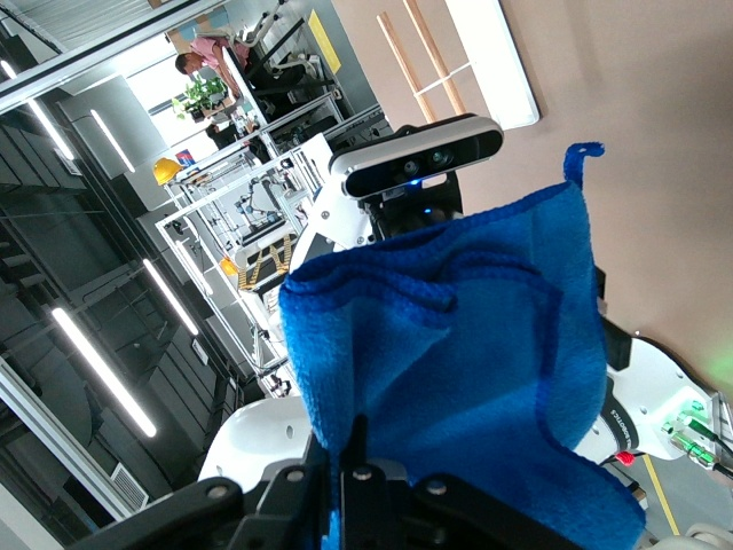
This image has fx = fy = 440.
<question>delta depth the surface at [672, 455] vs the surface at [253, 452]? In meters, please. Leave out the unit.</question>
<answer>0.408</answer>
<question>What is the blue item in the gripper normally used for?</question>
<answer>It is normally used for wiping, cleaning or drying things.</answer>
<question>Looking at this photo, what's the depth of the towel near [458, 367]? In meters, please. Leave out the unit.</question>
<answer>0.161</answer>
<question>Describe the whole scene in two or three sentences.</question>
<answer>A black gripper holds a bright blue cloth in front of a white robot with a camera mounted on it. The view is tilted, showing a workshop or lab with metal frames, a tan surface and long ceiling lights. In the background, a person in a pink top sits at a desk near a green plant.</answer>
